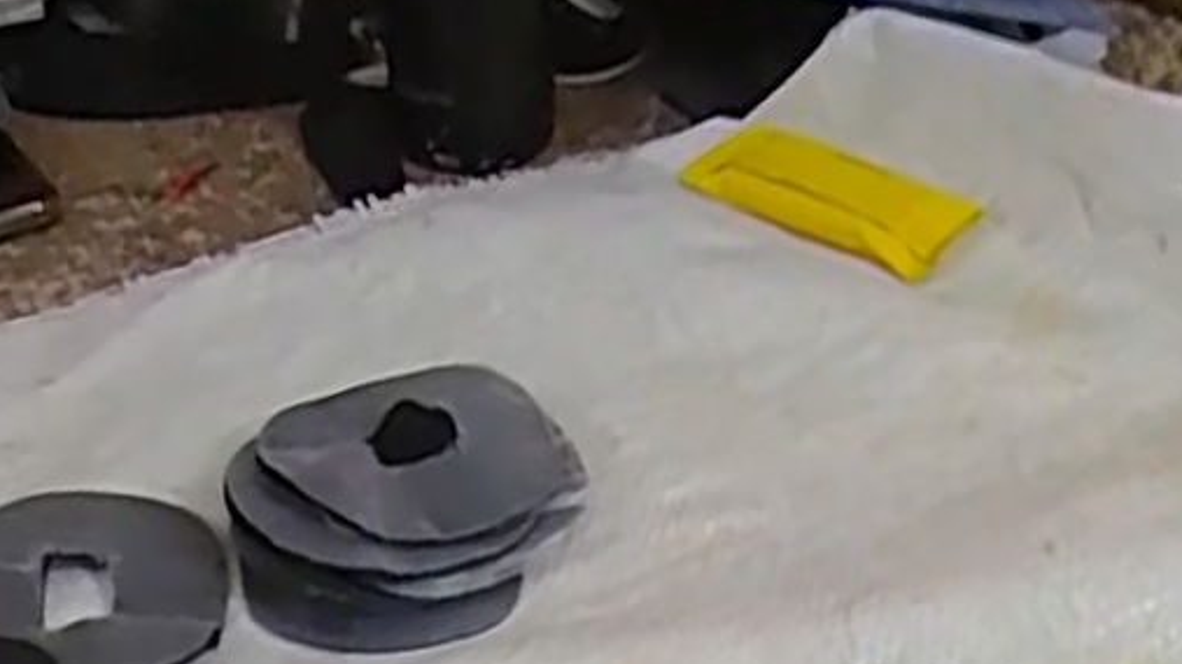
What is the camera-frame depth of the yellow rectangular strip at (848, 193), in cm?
57.8
